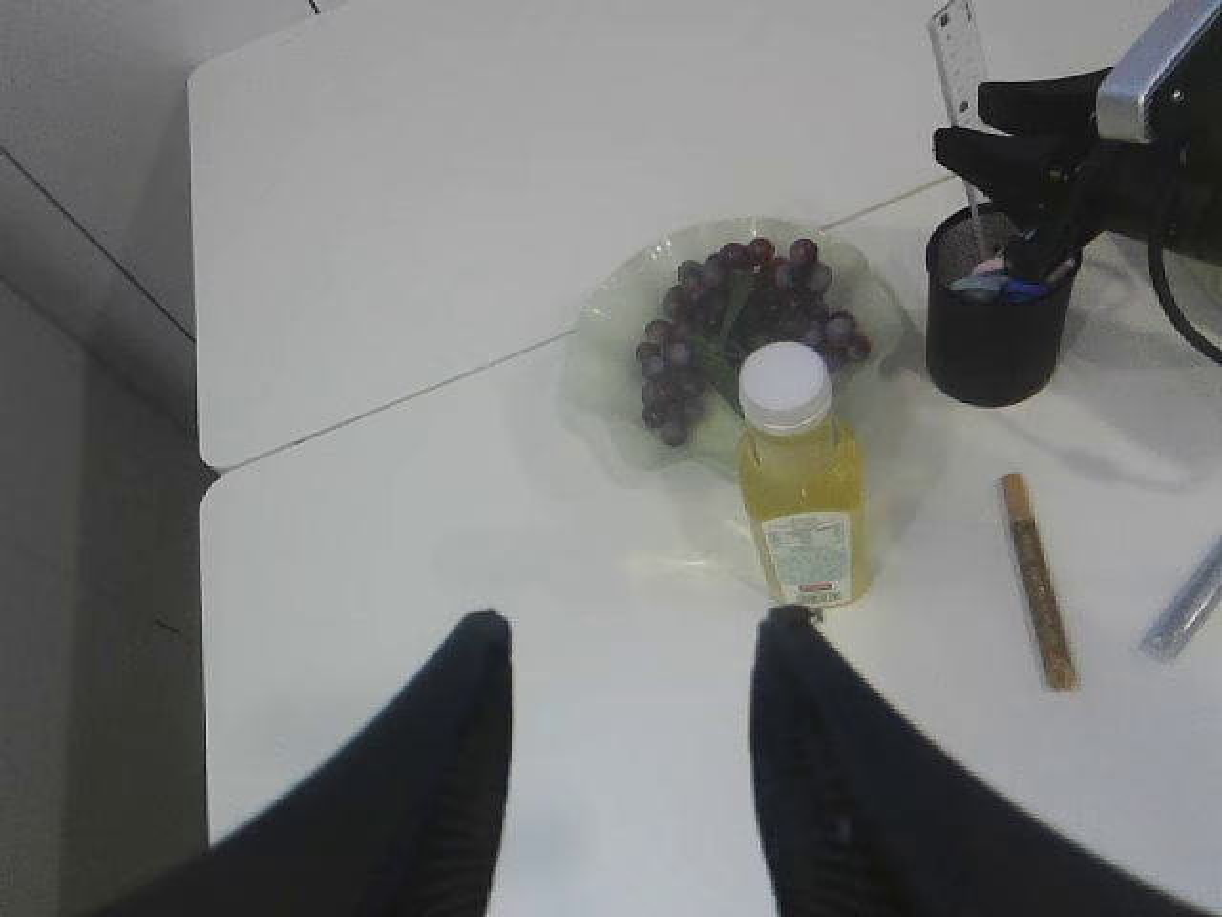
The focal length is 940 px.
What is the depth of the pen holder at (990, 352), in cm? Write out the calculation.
Physical span ≈ 7.7 cm
Opposite edges: (928, 296), (1060, 328)
Apparent span = √((1060 - 928)² + (328 - 296)²) = 136 px
Depth = focal length · physical span / apparent span = 940 · 7.7 / 136 = 53.2 cm
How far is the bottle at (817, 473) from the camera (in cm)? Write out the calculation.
Physical span ≈ 6.0 cm
Opposite edges: (739, 477), (863, 472)
Apparent span = √((863 - 739)² + (477 - 472)²) = 124 px
Depth = focal length · physical span / apparent span = 940 · 6.0 / 124 = 45.5 cm
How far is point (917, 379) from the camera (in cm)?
63.1
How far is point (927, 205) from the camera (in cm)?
71.0
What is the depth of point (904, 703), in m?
0.523
